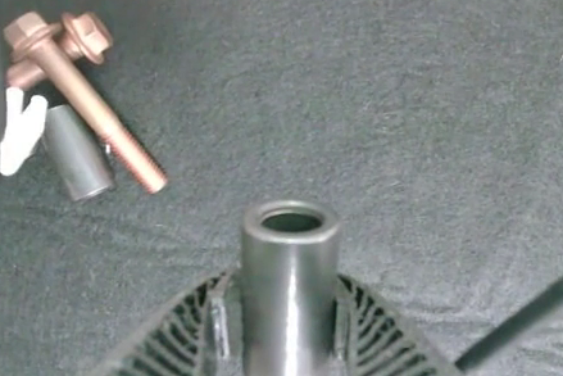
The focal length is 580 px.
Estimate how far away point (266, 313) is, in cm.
11.2
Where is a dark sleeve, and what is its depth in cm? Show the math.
Location: (291, 321)
Edge pixels: (242, 296), (333, 301)
Size in the image = √((333 − 242)² + (301 − 296)²) = 91 px
True size ≈ 1.8 cm
Distance = focal length × true size / size in the image = 580 × 1.8 / 91 = 11.5 cm
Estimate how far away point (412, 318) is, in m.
0.240
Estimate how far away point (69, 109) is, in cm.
20.9
